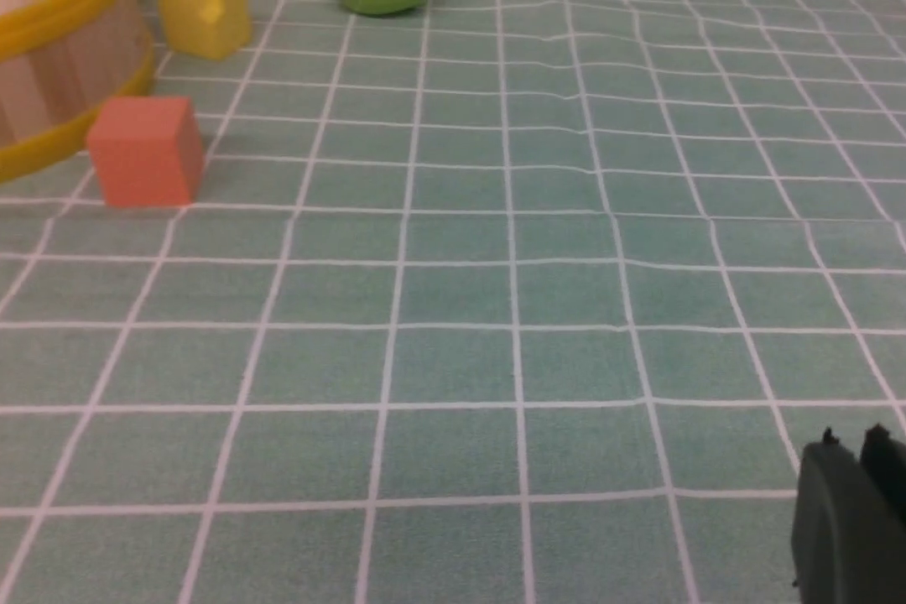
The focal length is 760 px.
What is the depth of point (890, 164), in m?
0.419
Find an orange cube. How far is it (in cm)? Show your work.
Location: (143, 139)
Edge pixels: (145, 96), (145, 205)
Apparent size = 205 - 96 = 109 px
Physical size ≈ 4.8 cm
Depth = focal length · physical size / apparent size = 760 · 4.8 / 109 = 33.5 cm
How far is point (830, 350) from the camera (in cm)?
30.5
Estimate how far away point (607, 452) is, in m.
0.260
